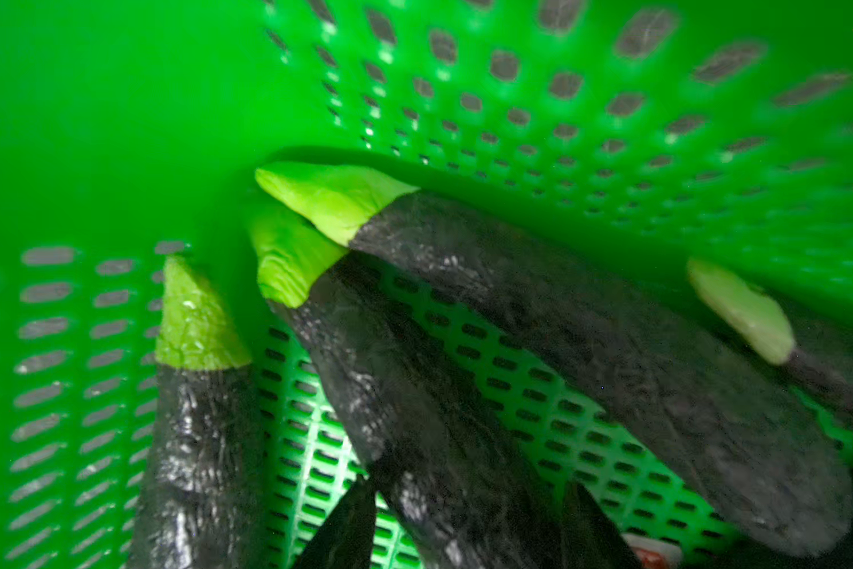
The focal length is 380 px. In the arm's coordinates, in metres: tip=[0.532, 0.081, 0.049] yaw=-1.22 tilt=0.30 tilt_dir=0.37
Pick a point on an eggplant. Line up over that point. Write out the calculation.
Eggplant: pixel (421, 412)
Spot straight below the gripper: (476, 499)
Offset right in the image ≈ -0.013 m
Offset up in the image ≈ 0.023 m
Image right, in the arm's axes = (cos(yaw), sin(yaw)) = (cos(-1.22), sin(-1.22)) = (0.344, -0.939)
Image up, in the arm's axes = (-sin(yaw), cos(yaw)) = (0.939, 0.344)
Move = offset right × image right + offset up × image up = -0.013 × (0.344, -0.939) + 0.023 × (0.939, 0.344) = (0.017, 0.020) m
Goal = tip + move = (0.532, 0.081) + (0.017, 0.020) = (0.549, 0.101) m
Distance to move = √(0.017² + 0.020²) = 0.026 m
Lined up already (within 0.02 m)? 0.026 ≥ 0.02, so no
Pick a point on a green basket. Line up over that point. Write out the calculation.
Green basket: pixel (93, 83)
Spot straight below the gripper: (476, 499)
Offset right in the image ≈ -0.059 m
Offset up in the image ≈ 0.082 m
Image right, in the arm's axes = (cos(yaw), sin(yaw)) = (cos(-1.22), sin(-1.22)) = (0.344, -0.939)
Image up, in the arm's axes = (-sin(yaw), cos(yaw)) = (0.939, 0.344)
Move = offset right × image right + offset up × image up = -0.059 × (0.344, -0.939) + 0.082 × (0.939, 0.344) = (0.057, 0.084) m
Goal = tip + move = (0.532, 0.081) + (0.057, 0.084) = (0.589, 0.165) m
Distance to move = √(0.057² + 0.084²) = 0.102 m
Lined up already (within 0.02 m)? 0.102 ≥ 0.02, so no
